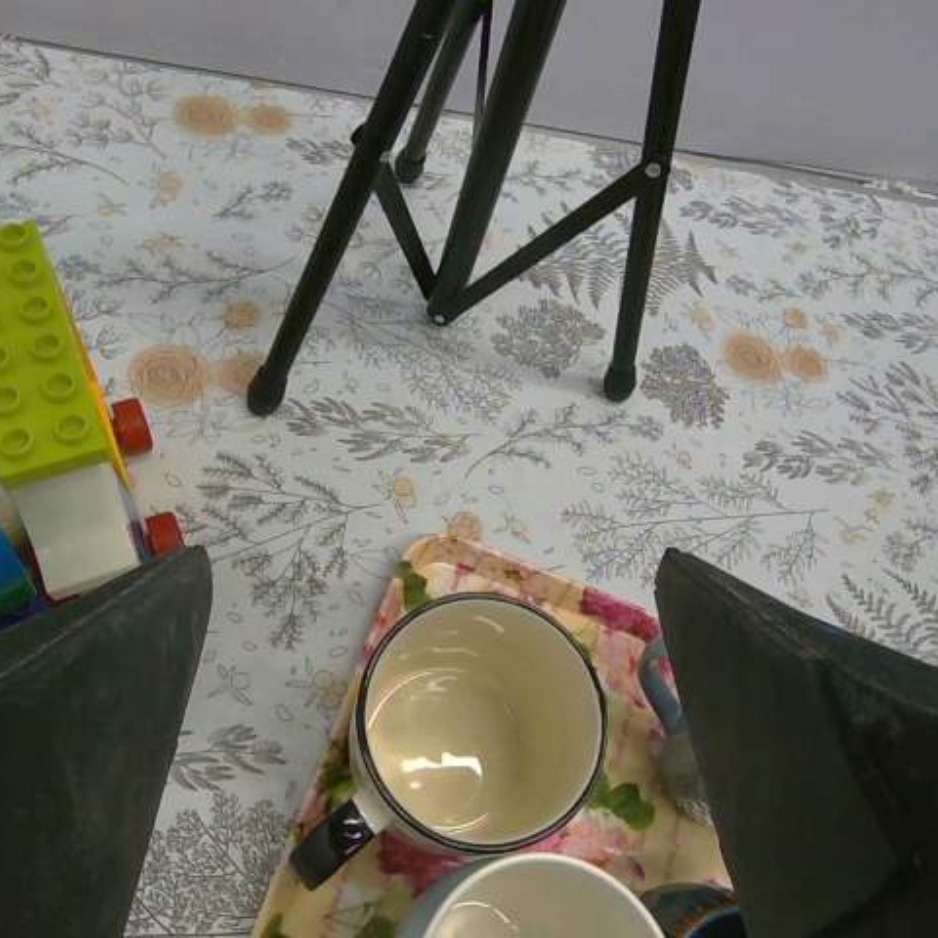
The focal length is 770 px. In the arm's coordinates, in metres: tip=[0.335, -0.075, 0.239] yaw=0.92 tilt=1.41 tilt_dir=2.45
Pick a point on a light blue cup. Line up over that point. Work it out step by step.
Light blue cup: at (524, 894)
Going straight down, the gripper lands at: (348, 716)
Error right in the image ≈ 0.065 m
Error up in the image ≈ -0.052 m
Image right, in the arm's axes = (cos(yaw), sin(yaw)) = (cos(0.92), sin(0.92)) = (0.606, 0.796)
Image up, in the arm's axes = (-sin(yaw), cos(yaw)) = (-0.796, 0.606)
Move = error right × image right + error up × image up = 0.065 × (0.606, 0.796) + (-0.052) × (-0.796, 0.606) = (0.081, 0.020) m
Goal = tip + move = (0.335, -0.075) + (0.081, 0.020) = (0.416, -0.055) m
Distance to move = √(0.081² + 0.020²) = 0.083 m
Lined up to begin with (within 0.02 m)? 0.083 ≥ 0.02, so no
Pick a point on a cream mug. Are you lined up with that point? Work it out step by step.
Cream mug: at (477, 731)
Going straight down, the gripper lands at: (348, 716)
Error right in the image ≈ 0.066 m
Error up in the image ≈ 0.014 m
Image right, in the arm's axes = (cos(yaw), sin(yaw)) = (cos(0.92), sin(0.92)) = (0.606, 0.796)
Image up, in the arm's axes = (-sin(yaw), cos(yaw)) = (-0.796, 0.606)
Move = error right × image right + error up × image up = 0.066 × (0.606, 0.796) + 0.014 × (-0.796, 0.606) = (0.029, 0.061) m
Goal = tip + move = (0.335, -0.075) + (0.029, 0.061) = (0.364, -0.014) m
Distance to move = √(0.029² + 0.061²) = 0.068 m
Lined up (within 0.02 m)? 0.068 ≥ 0.02, so no
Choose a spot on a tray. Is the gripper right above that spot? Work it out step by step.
Tray: at (628, 831)
Going straight down, the gripper lands at: (348, 716)
Error right in the image ≈ 0.137 m
Error up in the image ≈ -0.025 m
Image right, in the arm's axes = (cos(yaw), sin(yaw)) = (cos(0.92), sin(0.92)) = (0.606, 0.796)
Image up, in the arm's axes = (-sin(yaw), cos(yaw)) = (-0.796, 0.606)
Move = error right × image right + error up × image up = 0.137 × (0.606, 0.796) + (-0.025) × (-0.796, 0.606) = (0.103, 0.094) m
Goal = tip + move = (0.335, -0.075) + (0.103, 0.094) = (0.438, 0.019) m
Distance to move = √(0.103² + 0.094²) = 0.139 m
Lined up (within 0.02 m)? 0.139 ≥ 0.02, so no
